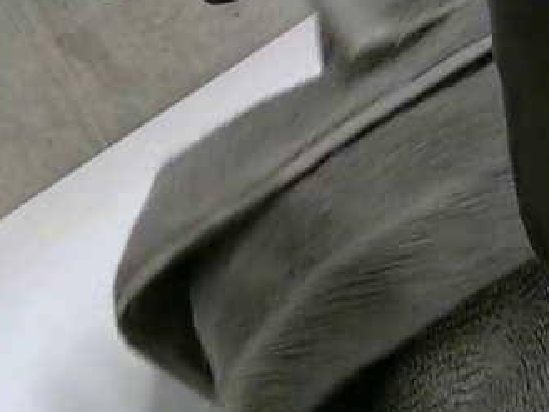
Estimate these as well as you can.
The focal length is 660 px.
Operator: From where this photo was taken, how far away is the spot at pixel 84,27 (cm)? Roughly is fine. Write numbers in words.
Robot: Sixty-four centimetres.
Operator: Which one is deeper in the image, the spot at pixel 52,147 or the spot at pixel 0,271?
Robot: The spot at pixel 52,147.
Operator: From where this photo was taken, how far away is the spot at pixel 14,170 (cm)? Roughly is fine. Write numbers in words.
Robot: Sixty-two centimetres.
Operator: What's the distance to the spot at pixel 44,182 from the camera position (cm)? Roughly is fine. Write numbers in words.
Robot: Sixty-four centimetres.
